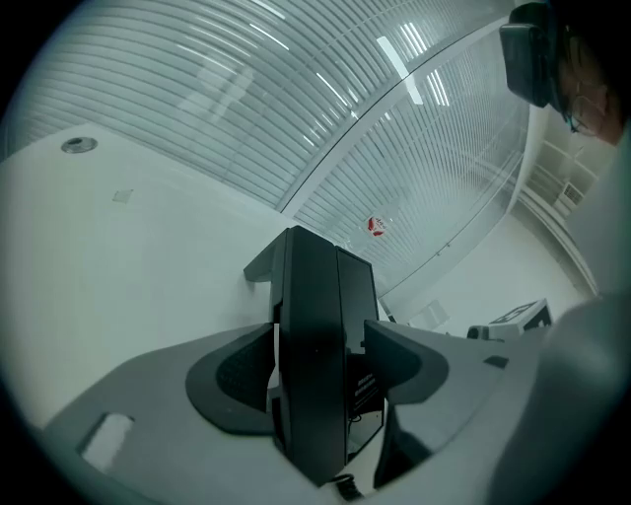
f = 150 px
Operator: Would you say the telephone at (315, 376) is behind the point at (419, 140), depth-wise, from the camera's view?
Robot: No
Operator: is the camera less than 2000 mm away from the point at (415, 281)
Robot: Yes
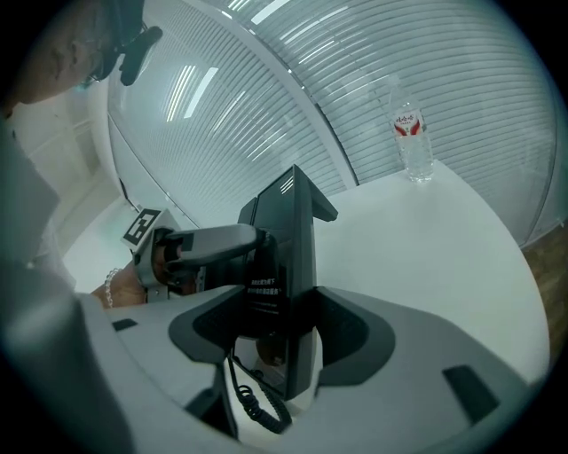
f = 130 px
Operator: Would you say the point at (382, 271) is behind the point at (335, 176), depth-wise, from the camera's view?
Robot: No
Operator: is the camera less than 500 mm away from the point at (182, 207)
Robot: No
